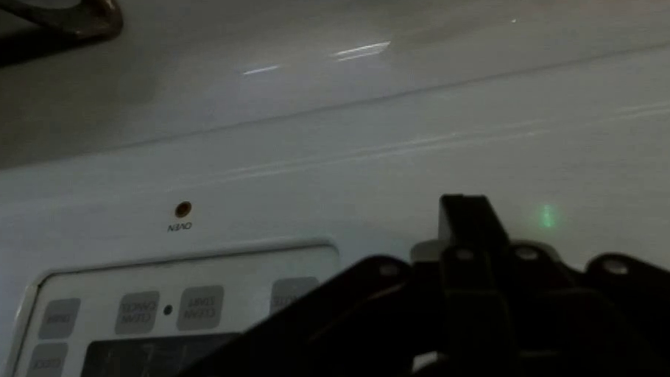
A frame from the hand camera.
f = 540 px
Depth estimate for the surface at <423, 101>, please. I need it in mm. 212 millimetres
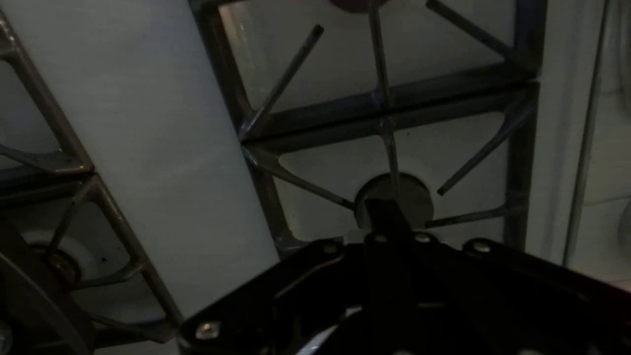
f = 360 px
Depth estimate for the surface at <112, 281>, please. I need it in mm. 375 millimetres
